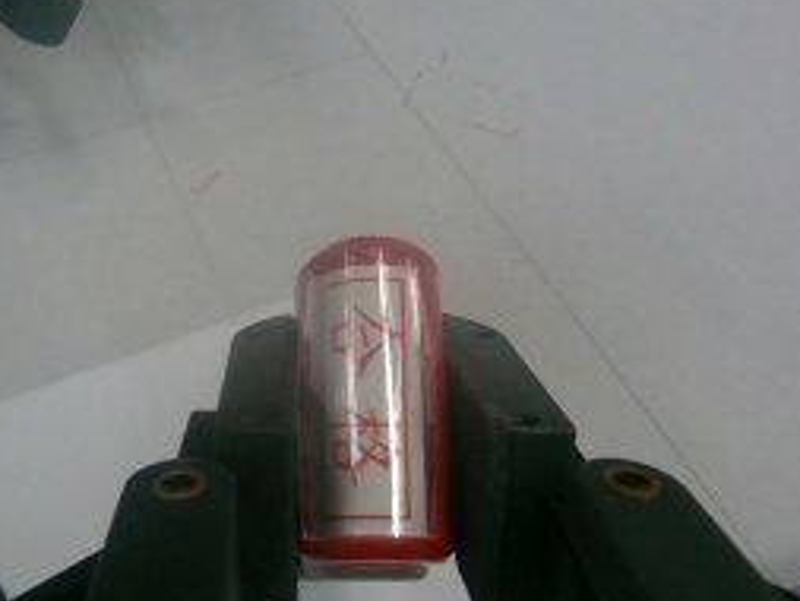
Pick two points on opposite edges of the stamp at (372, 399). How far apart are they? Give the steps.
Physical size ≈ 4.2 cm
Opposite edges: (369, 238), (376, 560)
Apparent size = √((376 - 369)² + (560 - 238)²) = 322 px
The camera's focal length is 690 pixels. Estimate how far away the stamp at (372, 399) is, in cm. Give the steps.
Distance from the camera = focal length × physical size / apparent size = 690 × 4.2 / 322 = 9.0 cm
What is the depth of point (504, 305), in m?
0.205
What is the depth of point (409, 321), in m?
0.092
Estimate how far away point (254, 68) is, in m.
0.265
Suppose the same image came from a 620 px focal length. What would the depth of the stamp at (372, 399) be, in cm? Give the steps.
Distance from the camera = focal length × physical size / apparent size = 620 × 4.2 / 322 = 8.1 cm
